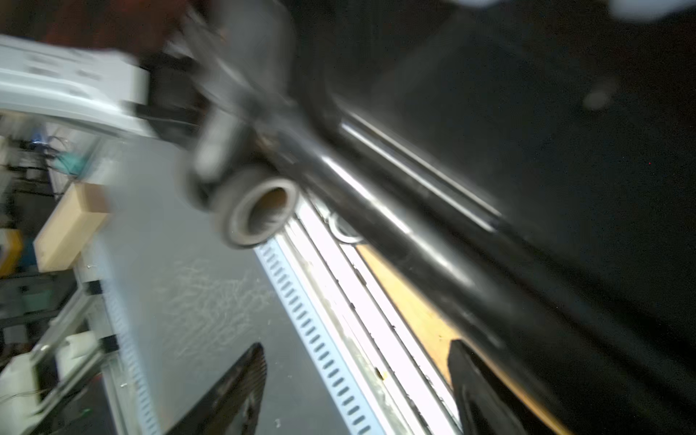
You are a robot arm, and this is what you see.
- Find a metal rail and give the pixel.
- (320, 301)
